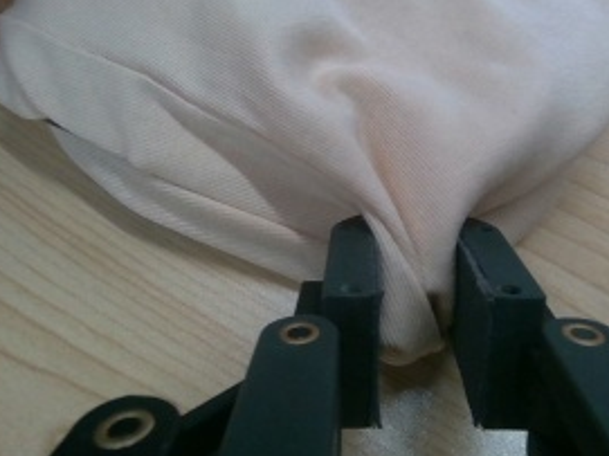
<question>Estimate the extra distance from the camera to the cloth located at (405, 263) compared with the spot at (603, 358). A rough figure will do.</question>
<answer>1 inch</answer>
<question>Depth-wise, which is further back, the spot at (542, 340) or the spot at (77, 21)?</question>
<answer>the spot at (77, 21)</answer>
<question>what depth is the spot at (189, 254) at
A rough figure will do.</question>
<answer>5 inches</answer>
